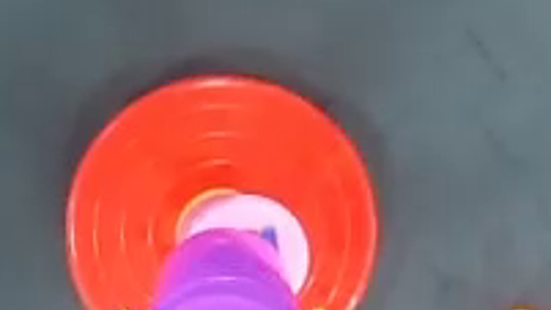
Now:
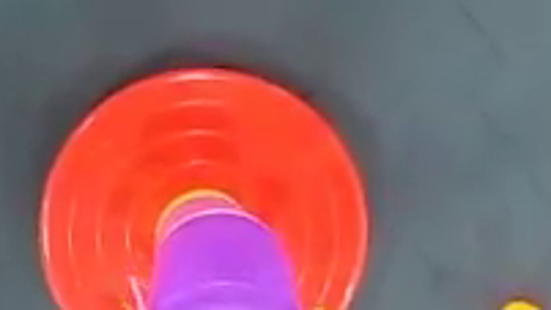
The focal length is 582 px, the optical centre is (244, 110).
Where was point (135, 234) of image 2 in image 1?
[156, 234]
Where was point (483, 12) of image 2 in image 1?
[489, 36]
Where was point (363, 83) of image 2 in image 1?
[375, 99]
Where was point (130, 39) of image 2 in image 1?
[159, 51]
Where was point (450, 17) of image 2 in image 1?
[458, 40]
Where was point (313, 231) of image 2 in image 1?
[326, 235]
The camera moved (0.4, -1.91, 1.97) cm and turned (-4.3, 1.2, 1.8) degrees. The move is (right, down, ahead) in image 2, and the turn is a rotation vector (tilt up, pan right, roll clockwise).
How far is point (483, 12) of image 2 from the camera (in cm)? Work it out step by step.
Match in image 1: (489, 36)
Lens distortion: too large to triangulate
Depth by eye ≈ 32.4 cm
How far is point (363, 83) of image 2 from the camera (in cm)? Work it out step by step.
Match in image 1: (375, 99)
Lens distortion: small
With the camera's turn undone = (375, 99) rotated by (4.3, -1.2, -1.8) degrees = (362, 51)
Shift in y = 51 - 83 = -32 px
Pixels from centre = 51 - 110 = -59 px
Depth = (focal length × move down - pixels from centre × move ahead) / shift = (582 × (-1.91) - (-59) × 1.97) / (-32) = (-1111.62 - (-116.23)) / (-32) = -995.39 / (-32) = 31.1 cm
